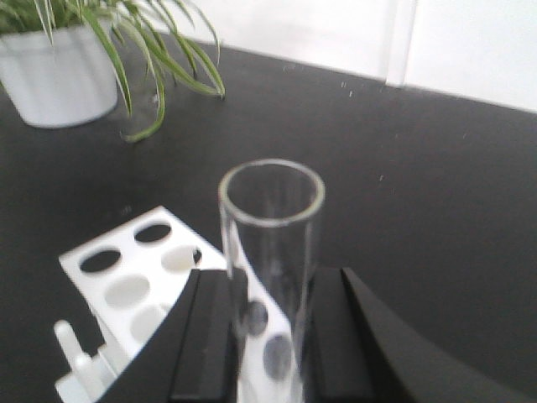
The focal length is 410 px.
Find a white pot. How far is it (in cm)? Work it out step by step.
Pixel: (60, 86)
Endpoints: (53, 43), (63, 126)
Span in pixels = √((63 − 53)² + (126 − 43)²) = 84 px
Real span ≈ 11.8 cm
Distance from the camera = focal length × real span / span in pixels = 410 × 11.8 / 84 = 57.6 cm
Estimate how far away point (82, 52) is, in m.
0.55
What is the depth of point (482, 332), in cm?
30.8
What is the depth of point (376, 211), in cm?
42.9
